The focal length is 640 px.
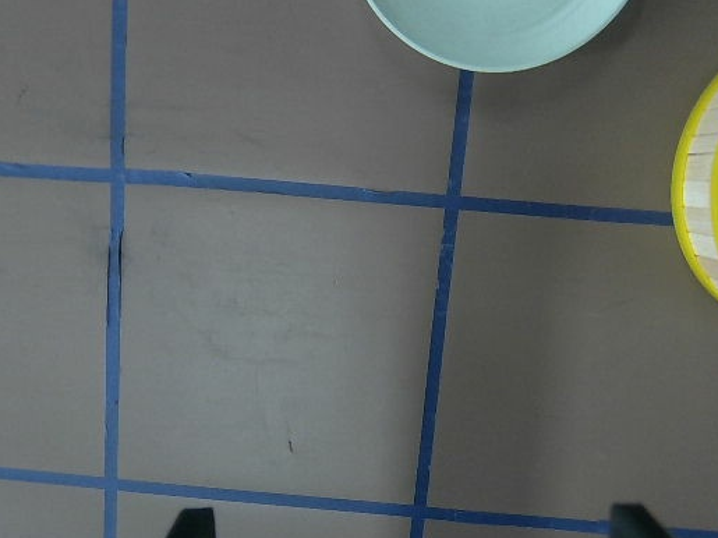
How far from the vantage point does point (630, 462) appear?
0.483m

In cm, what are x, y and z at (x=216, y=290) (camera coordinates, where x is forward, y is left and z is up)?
(47.6, 10.5, -1.6)

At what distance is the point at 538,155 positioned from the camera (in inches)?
17.90

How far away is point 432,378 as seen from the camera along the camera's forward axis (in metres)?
0.480

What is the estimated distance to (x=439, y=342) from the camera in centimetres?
47.6

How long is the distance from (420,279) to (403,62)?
0.501 ft

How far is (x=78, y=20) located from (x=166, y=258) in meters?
0.175

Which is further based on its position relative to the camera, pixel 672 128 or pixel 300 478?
pixel 300 478

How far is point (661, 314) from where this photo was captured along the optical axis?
0.467 metres

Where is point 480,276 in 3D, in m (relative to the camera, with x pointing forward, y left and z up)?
(0.468, -0.088, -0.006)

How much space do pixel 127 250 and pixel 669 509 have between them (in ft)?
1.488

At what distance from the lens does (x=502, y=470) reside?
19.21 inches

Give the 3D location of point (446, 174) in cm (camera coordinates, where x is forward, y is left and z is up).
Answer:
(45.9, -6.2, 6.7)

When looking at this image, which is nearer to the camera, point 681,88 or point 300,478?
point 681,88

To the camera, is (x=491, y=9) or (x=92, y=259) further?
(x=92, y=259)

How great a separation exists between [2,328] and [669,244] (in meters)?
0.496

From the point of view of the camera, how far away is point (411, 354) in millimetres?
478

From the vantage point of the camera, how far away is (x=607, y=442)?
48.2cm

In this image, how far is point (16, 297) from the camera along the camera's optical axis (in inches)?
18.96

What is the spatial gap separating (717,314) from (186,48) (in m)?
0.424

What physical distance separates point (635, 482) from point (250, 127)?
39.0 cm
